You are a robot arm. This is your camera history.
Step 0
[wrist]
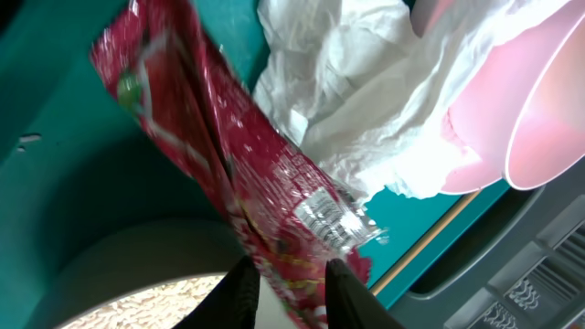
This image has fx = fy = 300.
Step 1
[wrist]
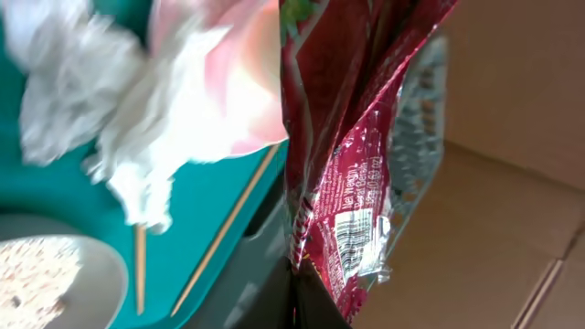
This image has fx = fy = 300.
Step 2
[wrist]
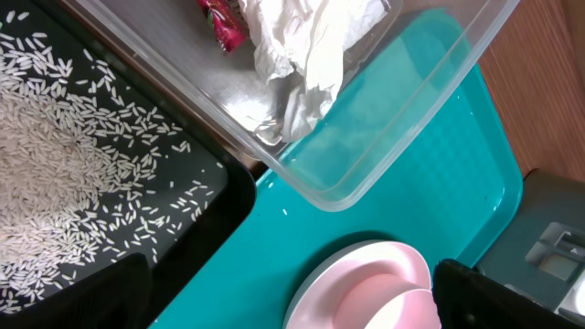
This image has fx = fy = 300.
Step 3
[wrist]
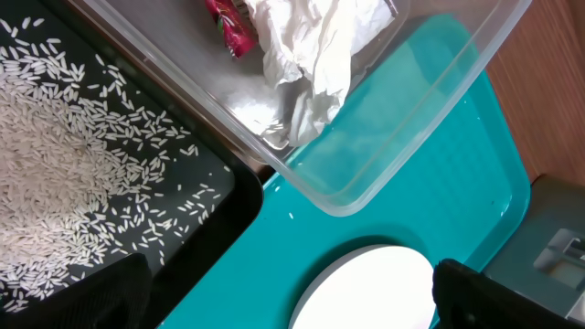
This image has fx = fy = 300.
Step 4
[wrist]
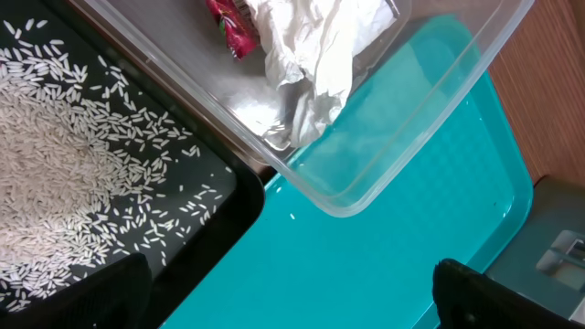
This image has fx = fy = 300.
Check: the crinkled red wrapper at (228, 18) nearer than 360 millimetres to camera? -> yes
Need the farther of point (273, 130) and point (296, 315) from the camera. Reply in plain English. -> Comparing point (296, 315) and point (273, 130), the more distant object is point (296, 315).
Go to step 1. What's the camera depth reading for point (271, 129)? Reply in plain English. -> The distance from the camera to point (271, 129) is 258 millimetres.
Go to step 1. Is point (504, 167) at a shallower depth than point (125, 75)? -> no
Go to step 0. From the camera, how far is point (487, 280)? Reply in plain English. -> Along the camera's viewing axis, point (487, 280) is 245 millimetres out.
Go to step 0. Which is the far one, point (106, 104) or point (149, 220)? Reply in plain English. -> Of point (106, 104) and point (149, 220), the more distant from the viewpoint is point (149, 220).
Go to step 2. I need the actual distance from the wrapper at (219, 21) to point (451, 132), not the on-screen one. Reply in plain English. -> A straight line from the wrapper at (219, 21) to point (451, 132) would be 273 millimetres long.
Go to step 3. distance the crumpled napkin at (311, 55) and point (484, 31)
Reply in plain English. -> distance from the crumpled napkin at (311, 55) to point (484, 31) is roughly 100 millimetres
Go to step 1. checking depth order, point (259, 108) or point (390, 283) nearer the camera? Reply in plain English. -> Of point (259, 108) and point (390, 283), the one in front from the camera's view is point (259, 108).
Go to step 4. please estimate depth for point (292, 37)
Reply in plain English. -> The camera sees point (292, 37) at a depth of 175 millimetres.
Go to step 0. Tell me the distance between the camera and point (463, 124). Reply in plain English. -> The camera's distance to point (463, 124) comes out to 160 millimetres.
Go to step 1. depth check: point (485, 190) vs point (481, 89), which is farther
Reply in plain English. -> Of point (485, 190) and point (481, 89), the one sitting further away is point (485, 190).
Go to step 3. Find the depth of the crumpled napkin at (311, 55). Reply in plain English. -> The crumpled napkin at (311, 55) lies at roughly 181 millimetres from the camera.
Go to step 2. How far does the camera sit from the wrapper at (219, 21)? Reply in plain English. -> The camera sees the wrapper at (219, 21) at a depth of 158 millimetres.
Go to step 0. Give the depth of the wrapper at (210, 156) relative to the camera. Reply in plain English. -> The depth of the wrapper at (210, 156) is 82 millimetres.
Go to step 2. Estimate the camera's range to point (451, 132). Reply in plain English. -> Point (451, 132) sits 324 millimetres from the camera.
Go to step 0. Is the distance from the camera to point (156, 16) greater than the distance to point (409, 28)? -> no
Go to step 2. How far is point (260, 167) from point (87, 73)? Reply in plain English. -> The 3D distance between point (260, 167) and point (87, 73) comes to 132 millimetres.
